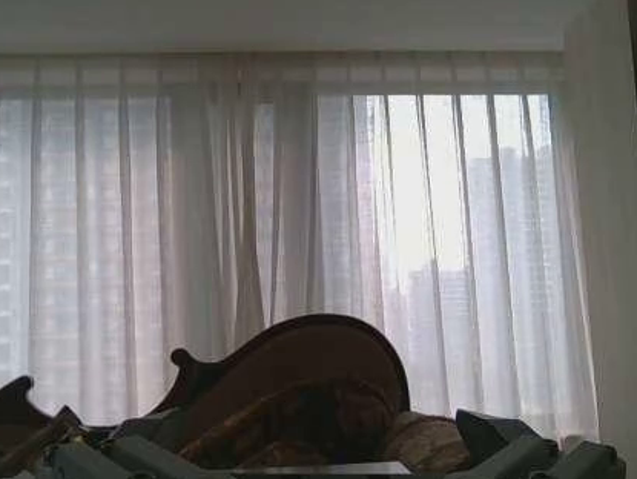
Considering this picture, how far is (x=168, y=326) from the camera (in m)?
2.645

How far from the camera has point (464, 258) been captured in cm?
284.4

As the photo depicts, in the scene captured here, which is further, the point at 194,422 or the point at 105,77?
the point at 105,77

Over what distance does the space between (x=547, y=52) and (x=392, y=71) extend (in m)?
0.784

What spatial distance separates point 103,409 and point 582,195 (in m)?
2.184

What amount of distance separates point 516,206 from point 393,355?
3.871 ft

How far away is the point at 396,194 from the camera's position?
2881 millimetres

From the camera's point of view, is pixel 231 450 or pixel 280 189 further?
pixel 280 189

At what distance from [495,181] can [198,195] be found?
1402 mm

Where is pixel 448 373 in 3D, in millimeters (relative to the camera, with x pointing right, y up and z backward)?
(597, -618, -2740)

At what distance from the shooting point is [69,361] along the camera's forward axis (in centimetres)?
257.2

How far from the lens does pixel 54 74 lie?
277.5 centimetres

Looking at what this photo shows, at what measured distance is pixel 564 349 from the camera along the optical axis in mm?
2832

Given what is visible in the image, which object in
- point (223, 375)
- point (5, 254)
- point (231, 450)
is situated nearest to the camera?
point (231, 450)

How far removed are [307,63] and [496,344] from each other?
160.1cm

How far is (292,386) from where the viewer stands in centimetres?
186.1

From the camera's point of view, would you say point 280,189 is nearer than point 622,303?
No

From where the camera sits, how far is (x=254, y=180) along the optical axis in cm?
281.2

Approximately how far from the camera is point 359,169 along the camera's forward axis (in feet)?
9.476

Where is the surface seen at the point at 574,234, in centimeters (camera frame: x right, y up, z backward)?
(122.5, 2.2, -292.7)

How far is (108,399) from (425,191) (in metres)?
1.744

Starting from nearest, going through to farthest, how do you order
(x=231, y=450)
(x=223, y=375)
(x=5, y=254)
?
1. (x=231, y=450)
2. (x=223, y=375)
3. (x=5, y=254)

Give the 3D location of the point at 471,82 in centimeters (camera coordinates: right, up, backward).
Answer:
(74.2, 76.0, -300.2)
